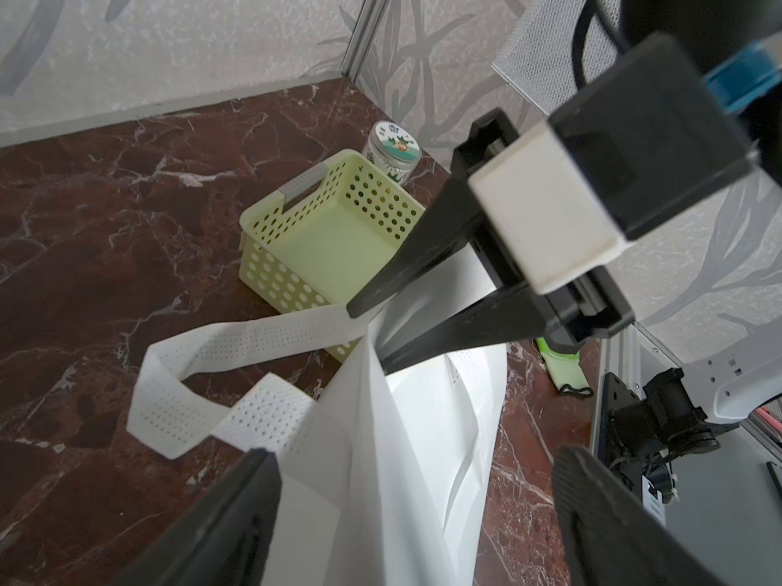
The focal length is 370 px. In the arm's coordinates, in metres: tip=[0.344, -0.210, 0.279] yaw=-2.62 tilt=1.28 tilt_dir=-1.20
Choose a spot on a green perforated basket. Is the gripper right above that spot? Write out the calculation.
Green perforated basket: pixel (317, 243)
Going straight down, the gripper lands at: (377, 490)
Error right in the picture ≈ -0.010 m
Error up in the picture ≈ 0.315 m
Picture right, in the arm's axes = (cos(yaw), sin(yaw)) = (cos(-2.62), sin(-2.62)) = (-0.867, -0.498)
Picture up, in the arm's axes = (-sin(yaw), cos(yaw)) = (0.498, -0.867)
Move = error right × picture right + error up × picture up = -0.010 × (-0.867, -0.498) + 0.315 × (0.498, -0.867) = (0.166, -0.268) m
New position = tip + move = (0.344, -0.210) + (0.166, -0.268) = (0.510, -0.478) m
Length of the move = √(0.166² + (-0.268)²) = 0.315 m
Lined up (within 0.02 m)? 0.315 ≥ 0.02, so no
